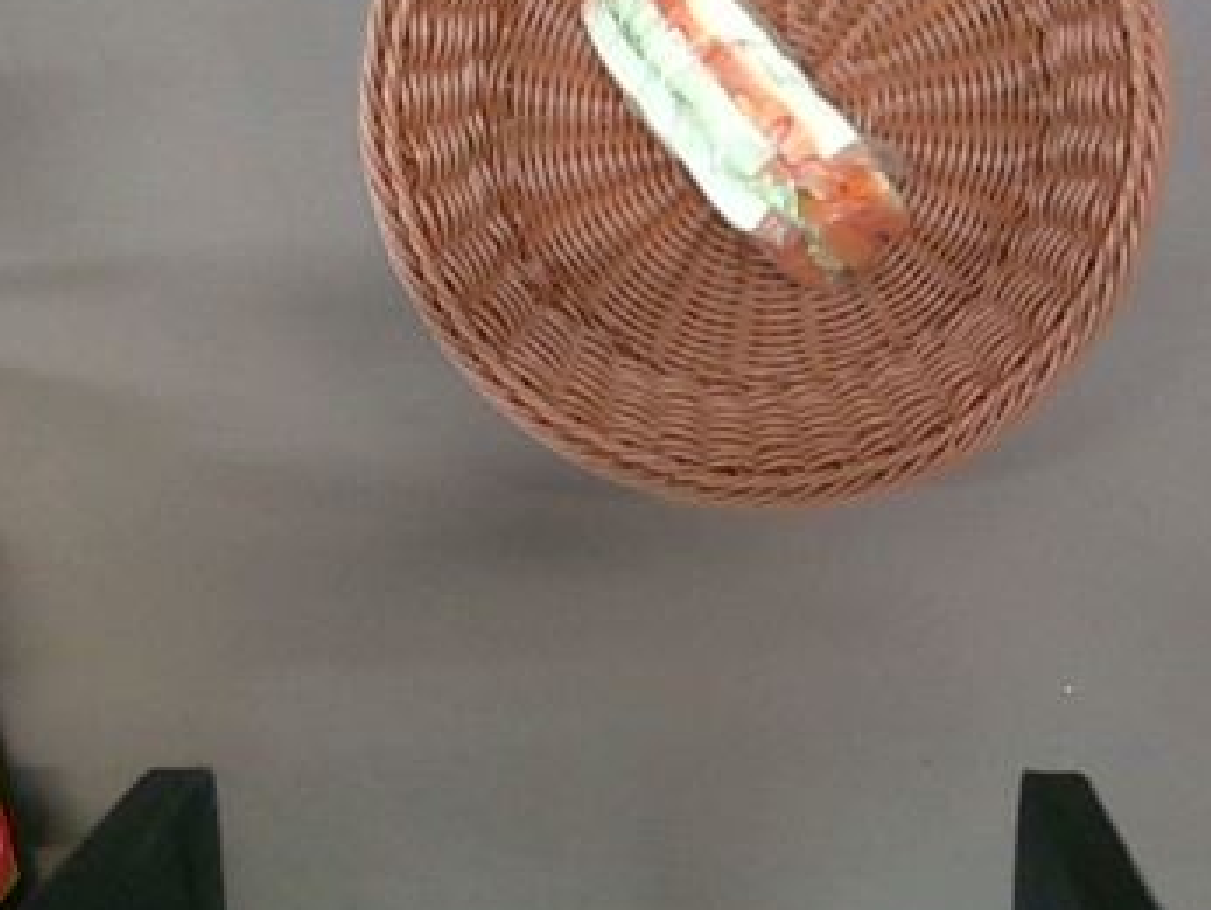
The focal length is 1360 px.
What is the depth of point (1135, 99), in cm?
48.5
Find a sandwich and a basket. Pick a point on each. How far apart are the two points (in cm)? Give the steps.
Sandwich: pixel (743, 148), depth ≈ 42.9 cm
Basket: pixel (519, 320), depth ≈ 54.1 cm
Offset across the image ≈ 10.2 cm
Depth offset = 54.1 − 42.9 = 11.2 cm
Straight-line distance = √(offset across the image² + depth offset²) = √(10.2² + 11.2²) = 15.1 cm
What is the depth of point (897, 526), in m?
0.593
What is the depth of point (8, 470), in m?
0.595
